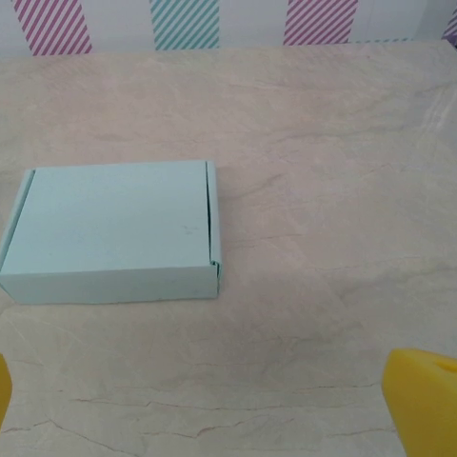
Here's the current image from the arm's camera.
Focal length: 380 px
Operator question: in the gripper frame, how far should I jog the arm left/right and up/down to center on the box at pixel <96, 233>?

Left by 6.7 cm; down by 4.5 cm.

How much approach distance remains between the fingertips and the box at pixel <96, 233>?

Approximately 16.5 cm.

